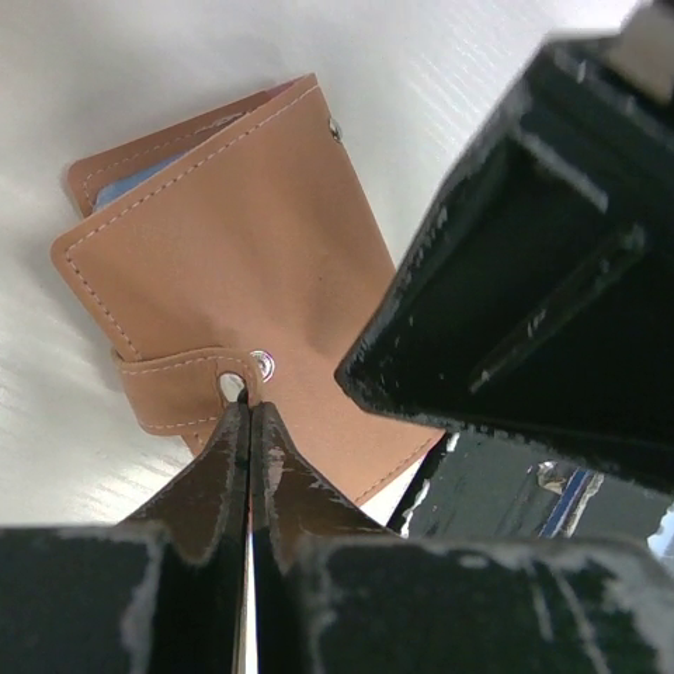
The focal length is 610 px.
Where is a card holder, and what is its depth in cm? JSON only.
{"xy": [226, 267], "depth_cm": 14.7}
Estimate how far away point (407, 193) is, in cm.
18.5
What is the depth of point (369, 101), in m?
0.17
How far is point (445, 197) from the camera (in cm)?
9.0
